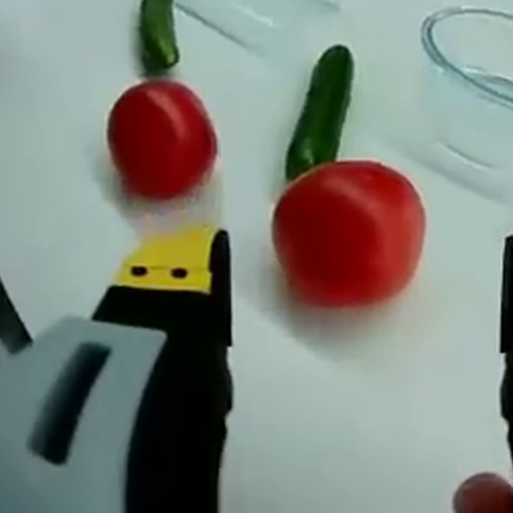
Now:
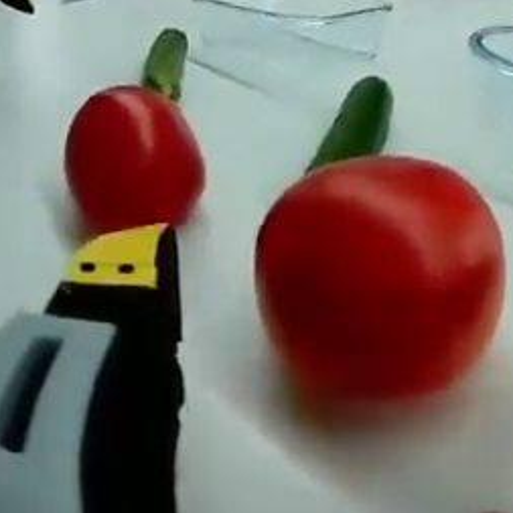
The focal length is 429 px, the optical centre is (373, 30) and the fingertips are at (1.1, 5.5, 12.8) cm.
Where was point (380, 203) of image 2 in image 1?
[356, 203]
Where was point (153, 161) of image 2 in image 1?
[184, 145]
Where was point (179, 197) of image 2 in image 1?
[201, 166]
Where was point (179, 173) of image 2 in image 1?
[201, 150]
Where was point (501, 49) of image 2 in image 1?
[447, 46]
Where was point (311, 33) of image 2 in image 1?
out of view
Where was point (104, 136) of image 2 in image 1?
[143, 128]
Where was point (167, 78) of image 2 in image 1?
[166, 41]
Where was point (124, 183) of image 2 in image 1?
[162, 166]
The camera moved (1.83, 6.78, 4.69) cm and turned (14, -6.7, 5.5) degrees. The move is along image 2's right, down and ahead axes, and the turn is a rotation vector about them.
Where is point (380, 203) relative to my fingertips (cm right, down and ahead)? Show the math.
Same point in image 1: (356, 203)
Lens distortion: too large to triangulate
Estimated depth ≈ 9.8 cm
Right of the camera ≈ 0.2 cm
Down from the camera ≈ 4.2 cm
From the fingertips = (right, down, depth) − fingertips = (0.2, 4.2, 9.8) − (1.1, 5.5, 12.8) = (-0.9, -1.3, -3.0) cm
Would closing now pinch that exact spot? maybe
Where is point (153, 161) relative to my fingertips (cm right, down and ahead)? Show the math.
Same point in image 1: (184, 145)
Lens distortion: noticeable, but triangulation still works here
Without the rotation = (184, 145) rotated by (-14, 6.7, -5.5) degrees = (242, 277)
Shift in y = 277 − 161 = 116 px
Pixels from centre = 277 − 30 = 247 px
Depth = (focal length × move down − pixels from centre × move ahead) / shift = (429 × 6.78 − 247 × 4.69) / 116 = (2908.62 − 1158.43) / 116 = 1750.19 / 116 = 15.1 cm
Right of the camera ≈ -8.9 cm
Down from the camera ≈ 5.3 cm
From the fingertips = (right, down, depth) − fingertips = (-8.9, 5.3, 15.1) − (1.1, 5.5, 12.8) = (-10.0, -0.2, 2.3) cm
Would closing now pinch that exact spot? no
